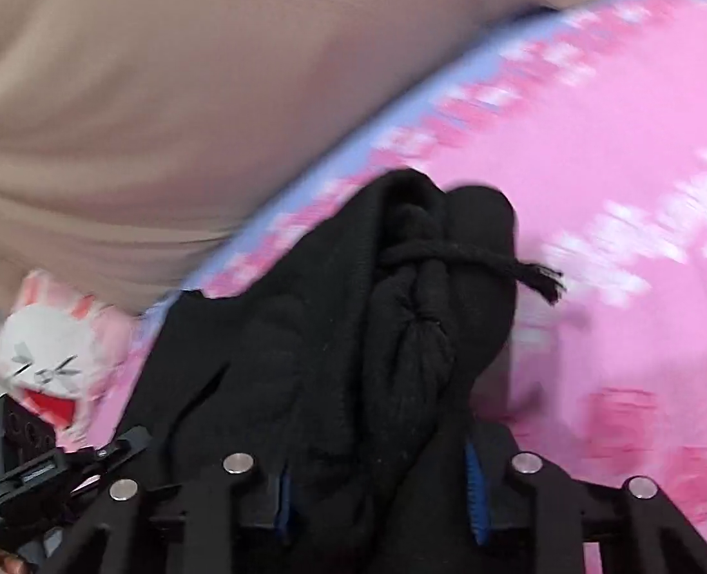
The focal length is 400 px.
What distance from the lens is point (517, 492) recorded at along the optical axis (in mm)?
70

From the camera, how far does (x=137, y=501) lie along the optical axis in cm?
6.6

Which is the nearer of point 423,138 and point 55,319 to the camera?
point 423,138

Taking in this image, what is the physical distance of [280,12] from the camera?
36.3 centimetres

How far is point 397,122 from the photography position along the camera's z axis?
486 mm

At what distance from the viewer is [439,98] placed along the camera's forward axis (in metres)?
0.439

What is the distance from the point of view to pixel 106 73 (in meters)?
0.373

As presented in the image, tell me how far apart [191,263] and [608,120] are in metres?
0.727

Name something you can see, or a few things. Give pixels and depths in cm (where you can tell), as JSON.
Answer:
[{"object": "white rabbit plush", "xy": [57, 356], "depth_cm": 72.2}, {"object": "black phone mount", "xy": [38, 472]}, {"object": "knotted black drawstring", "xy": [476, 259]}]

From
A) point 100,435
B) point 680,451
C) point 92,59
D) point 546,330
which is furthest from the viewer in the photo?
point 100,435

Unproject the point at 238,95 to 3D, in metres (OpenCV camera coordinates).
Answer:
(-0.148, -0.238, 0.438)

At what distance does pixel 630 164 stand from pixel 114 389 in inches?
36.57

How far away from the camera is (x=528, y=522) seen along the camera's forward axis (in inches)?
2.41

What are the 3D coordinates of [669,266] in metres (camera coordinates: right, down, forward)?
(0.151, -0.010, 0.145)

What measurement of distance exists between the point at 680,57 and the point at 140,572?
0.423m

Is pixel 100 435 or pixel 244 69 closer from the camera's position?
pixel 244 69

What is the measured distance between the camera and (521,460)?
75mm

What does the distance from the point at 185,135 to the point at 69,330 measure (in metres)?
0.603
